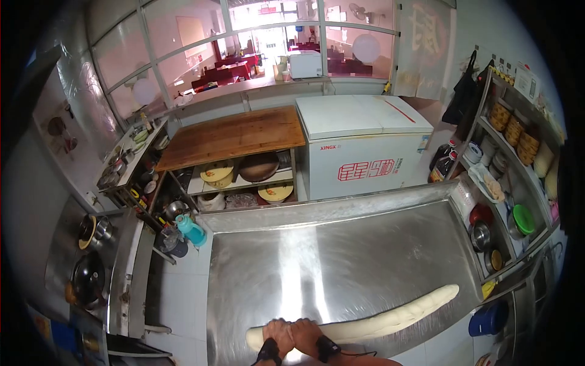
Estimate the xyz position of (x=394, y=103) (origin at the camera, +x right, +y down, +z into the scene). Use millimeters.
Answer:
(978, -760, 1359)

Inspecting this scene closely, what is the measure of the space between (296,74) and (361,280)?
1.506 metres

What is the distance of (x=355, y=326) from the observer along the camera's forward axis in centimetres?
43.8

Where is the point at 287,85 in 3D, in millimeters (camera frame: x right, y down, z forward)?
(11, -880, 1440)

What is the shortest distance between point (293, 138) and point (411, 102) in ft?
5.618

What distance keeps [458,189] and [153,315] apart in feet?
9.748

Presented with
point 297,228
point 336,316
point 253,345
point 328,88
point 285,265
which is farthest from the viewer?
point 328,88

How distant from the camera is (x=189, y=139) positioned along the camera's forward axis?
1.427 meters

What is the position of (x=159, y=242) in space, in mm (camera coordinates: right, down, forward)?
(-1111, 481, 1318)

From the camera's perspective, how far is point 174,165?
4.125 feet

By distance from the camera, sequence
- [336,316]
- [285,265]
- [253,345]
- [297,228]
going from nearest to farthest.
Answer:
[253,345] < [336,316] < [285,265] < [297,228]

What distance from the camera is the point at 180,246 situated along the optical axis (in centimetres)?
142.6

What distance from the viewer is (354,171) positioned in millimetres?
1423

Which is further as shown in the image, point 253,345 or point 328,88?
point 328,88

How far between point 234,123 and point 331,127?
2.749ft

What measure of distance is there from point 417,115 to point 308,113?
97.1cm

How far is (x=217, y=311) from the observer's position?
0.550m

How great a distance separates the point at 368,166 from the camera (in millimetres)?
1403

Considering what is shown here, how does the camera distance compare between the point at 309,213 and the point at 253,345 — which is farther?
the point at 309,213

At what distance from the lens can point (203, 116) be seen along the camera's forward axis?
5.227 ft

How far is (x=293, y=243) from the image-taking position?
0.698m

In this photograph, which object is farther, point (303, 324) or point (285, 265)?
point (285, 265)

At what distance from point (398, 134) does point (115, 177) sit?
6.956 ft
